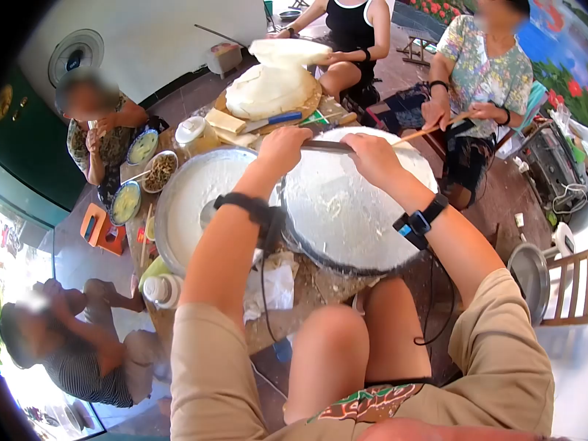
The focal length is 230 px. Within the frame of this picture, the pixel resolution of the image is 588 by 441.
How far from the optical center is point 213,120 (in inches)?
29.72

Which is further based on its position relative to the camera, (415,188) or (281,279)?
(281,279)

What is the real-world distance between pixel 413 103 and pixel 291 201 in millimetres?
654

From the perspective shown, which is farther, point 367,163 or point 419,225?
point 367,163

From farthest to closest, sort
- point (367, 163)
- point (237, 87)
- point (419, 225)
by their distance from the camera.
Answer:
point (237, 87), point (367, 163), point (419, 225)

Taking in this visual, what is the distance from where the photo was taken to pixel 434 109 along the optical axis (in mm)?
467

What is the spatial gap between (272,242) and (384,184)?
20.2 centimetres

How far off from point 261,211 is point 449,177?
734 mm

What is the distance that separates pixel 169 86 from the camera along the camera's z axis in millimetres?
1653

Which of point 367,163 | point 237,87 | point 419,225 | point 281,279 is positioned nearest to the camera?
point 419,225

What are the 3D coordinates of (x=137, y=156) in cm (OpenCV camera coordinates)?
(-64.9, -26.6, 74.1)

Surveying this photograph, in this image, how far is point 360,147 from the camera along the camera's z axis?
341 mm

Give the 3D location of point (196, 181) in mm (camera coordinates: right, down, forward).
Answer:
(-295, -119, 630)

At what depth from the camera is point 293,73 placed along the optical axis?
730 mm

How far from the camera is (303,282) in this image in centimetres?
57.6

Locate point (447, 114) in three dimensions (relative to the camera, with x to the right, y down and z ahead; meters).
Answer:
(0.407, -0.299, 0.462)

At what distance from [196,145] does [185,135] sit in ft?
0.167

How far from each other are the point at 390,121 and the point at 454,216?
645mm

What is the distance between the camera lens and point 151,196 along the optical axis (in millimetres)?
731

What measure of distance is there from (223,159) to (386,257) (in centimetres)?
51.7

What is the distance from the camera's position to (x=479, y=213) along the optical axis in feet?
3.195

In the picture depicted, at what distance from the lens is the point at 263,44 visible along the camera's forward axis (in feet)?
2.425
